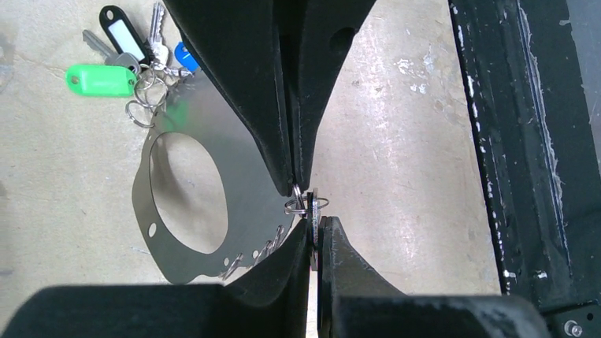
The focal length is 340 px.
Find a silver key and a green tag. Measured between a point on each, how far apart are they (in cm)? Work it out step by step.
Silver key: at (124, 59), depth ≈ 25.3 cm
Green tag: at (94, 80), depth ≈ 24.3 cm
Difference across the image ≈ 2.4 cm
Depth difference = 25.3 - 24.3 = 1.0 cm
Distance = √(difference across the image² + depth difference²) = √(2.4² + 1.0²) = 2.6 cm
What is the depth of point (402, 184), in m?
0.284
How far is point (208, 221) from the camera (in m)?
0.250
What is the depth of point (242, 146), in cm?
19.3
